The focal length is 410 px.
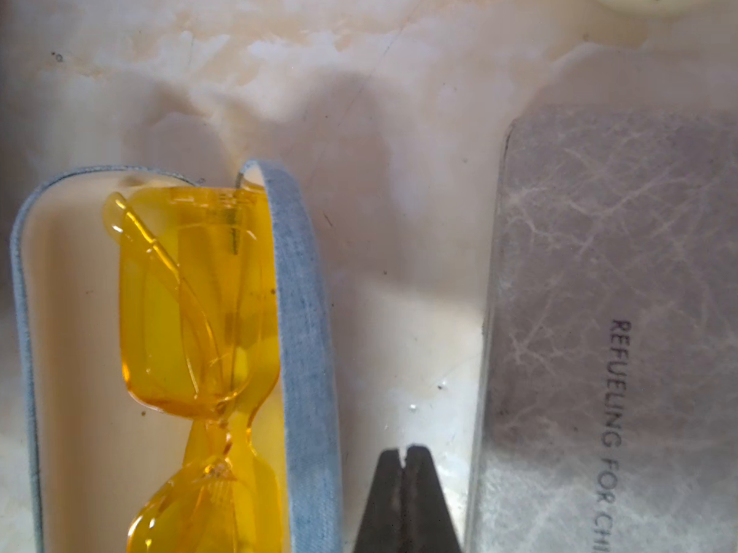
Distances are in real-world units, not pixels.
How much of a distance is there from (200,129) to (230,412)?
10.2cm

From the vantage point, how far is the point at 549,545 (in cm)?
11.6

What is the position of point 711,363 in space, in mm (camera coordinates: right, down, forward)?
(88, 21, 100)

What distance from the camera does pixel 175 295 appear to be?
0.408 feet

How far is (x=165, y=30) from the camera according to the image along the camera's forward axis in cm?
16.4

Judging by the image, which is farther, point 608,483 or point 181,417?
point 181,417

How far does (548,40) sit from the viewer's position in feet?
0.429

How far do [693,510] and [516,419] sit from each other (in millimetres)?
49

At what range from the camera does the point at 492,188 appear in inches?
5.53

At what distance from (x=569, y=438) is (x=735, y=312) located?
0.051m

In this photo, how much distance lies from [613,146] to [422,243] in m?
0.068

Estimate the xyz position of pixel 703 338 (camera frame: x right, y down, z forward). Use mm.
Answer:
(86, 15, 100)

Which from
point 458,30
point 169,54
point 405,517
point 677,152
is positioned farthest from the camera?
point 169,54

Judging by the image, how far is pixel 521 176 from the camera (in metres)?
0.107

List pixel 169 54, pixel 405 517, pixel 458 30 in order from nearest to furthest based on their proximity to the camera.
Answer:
pixel 405 517 < pixel 458 30 < pixel 169 54

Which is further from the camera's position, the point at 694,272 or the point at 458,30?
the point at 458,30

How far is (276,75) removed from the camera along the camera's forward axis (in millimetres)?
155

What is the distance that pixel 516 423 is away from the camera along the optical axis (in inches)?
4.50

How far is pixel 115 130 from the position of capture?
0.174 meters

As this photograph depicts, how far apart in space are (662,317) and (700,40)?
8.8cm

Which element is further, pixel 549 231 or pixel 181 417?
pixel 181 417

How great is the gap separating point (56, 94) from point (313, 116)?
4.46 inches

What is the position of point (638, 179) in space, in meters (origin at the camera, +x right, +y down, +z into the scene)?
(0.069, -0.023, 0.099)
